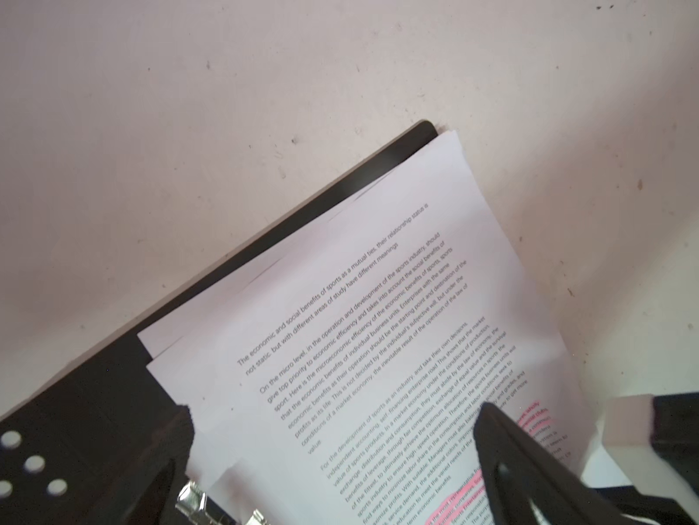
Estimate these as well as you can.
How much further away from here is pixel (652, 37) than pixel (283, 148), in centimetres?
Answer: 10.0
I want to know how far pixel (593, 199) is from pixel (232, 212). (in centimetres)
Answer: 26.9
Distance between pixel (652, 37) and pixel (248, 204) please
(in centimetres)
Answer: 35.4
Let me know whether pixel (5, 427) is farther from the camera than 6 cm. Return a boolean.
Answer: true
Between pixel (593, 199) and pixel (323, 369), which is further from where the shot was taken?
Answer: pixel (593, 199)
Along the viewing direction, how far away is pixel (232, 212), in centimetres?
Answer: 15.2
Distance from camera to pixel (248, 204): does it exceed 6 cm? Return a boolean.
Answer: true
